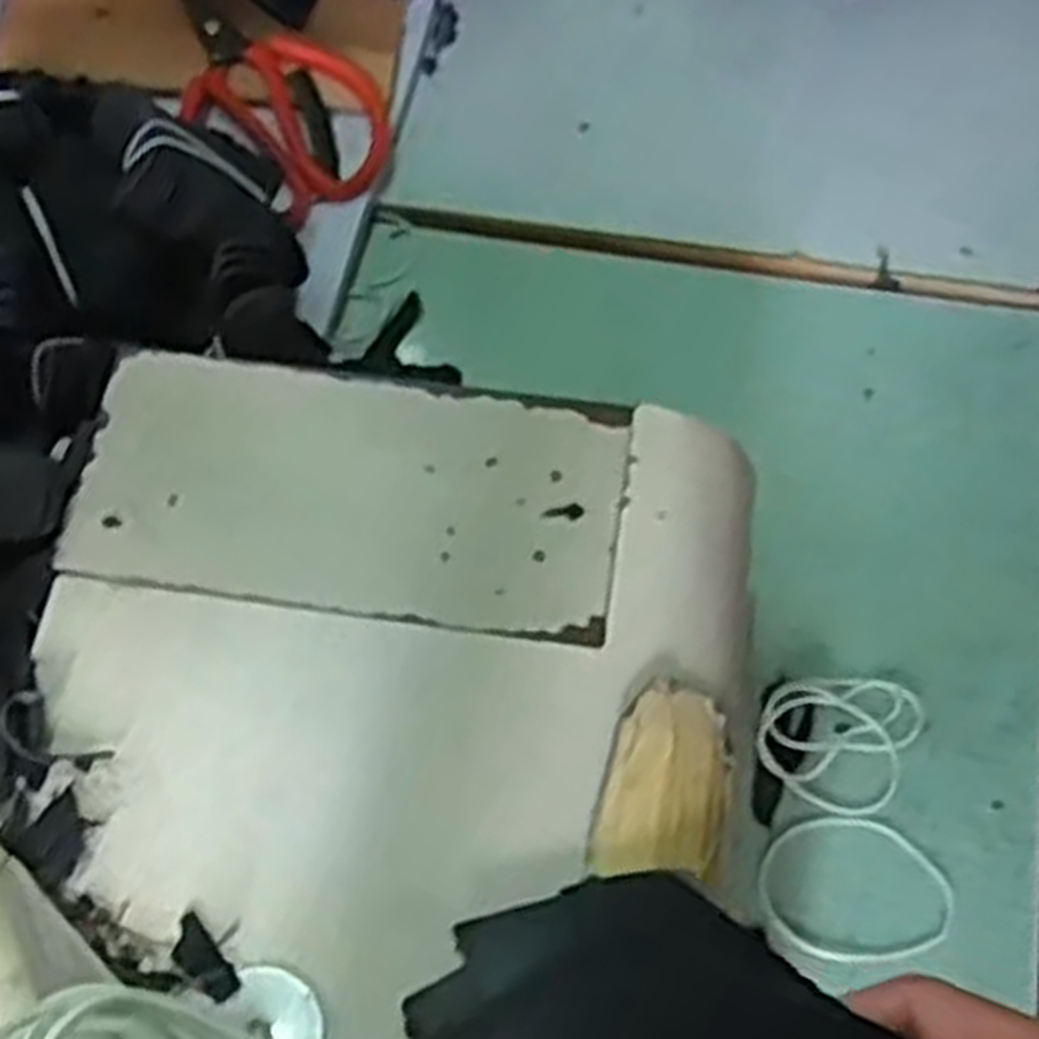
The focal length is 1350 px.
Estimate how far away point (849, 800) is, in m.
0.526
